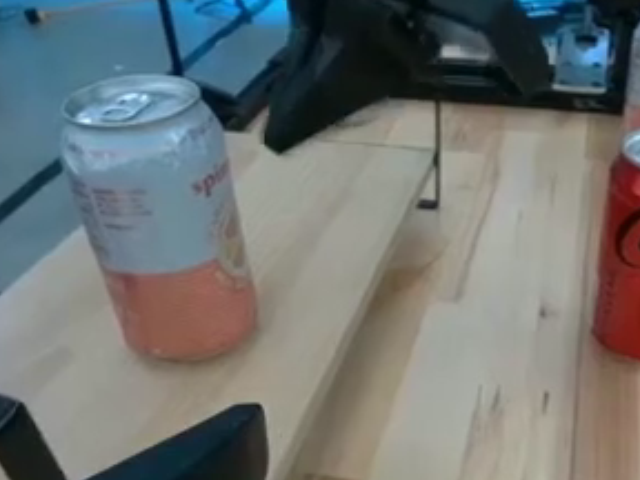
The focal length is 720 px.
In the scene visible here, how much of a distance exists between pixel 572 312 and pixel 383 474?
171 millimetres

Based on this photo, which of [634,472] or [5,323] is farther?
[5,323]

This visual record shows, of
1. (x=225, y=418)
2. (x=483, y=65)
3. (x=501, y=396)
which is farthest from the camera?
(x=483, y=65)

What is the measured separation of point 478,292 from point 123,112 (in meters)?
0.247

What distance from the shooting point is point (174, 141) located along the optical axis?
1.025 ft

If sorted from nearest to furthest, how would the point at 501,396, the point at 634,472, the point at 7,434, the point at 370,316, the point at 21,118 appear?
the point at 7,434, the point at 634,472, the point at 501,396, the point at 370,316, the point at 21,118

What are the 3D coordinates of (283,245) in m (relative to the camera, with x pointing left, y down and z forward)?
(0.020, 0.004, 0.448)

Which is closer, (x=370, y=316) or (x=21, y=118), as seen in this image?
(x=370, y=316)

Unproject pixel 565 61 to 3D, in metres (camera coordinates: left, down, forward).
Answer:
(-0.243, -0.177, 0.698)

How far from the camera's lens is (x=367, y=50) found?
0.336 meters

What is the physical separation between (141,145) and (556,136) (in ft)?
1.471

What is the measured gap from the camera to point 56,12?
163.29 inches

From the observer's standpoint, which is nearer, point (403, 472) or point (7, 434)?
point (7, 434)

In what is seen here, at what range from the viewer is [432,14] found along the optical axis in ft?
1.042

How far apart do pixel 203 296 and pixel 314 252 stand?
11.2 centimetres

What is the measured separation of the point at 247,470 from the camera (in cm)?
9.8

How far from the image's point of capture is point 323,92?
34.0 cm

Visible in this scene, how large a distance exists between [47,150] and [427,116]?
2263 mm

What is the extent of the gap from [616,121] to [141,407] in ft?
1.724

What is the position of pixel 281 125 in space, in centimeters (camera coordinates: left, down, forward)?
(1.6, -5.2, 34.5)

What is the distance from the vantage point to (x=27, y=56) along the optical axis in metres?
3.685

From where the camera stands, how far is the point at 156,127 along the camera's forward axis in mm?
313

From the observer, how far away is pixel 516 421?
1.185ft
